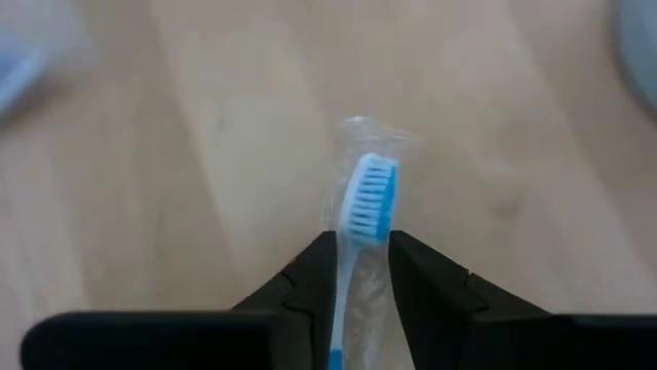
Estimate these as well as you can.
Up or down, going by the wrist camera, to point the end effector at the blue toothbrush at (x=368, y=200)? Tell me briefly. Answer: It's up.
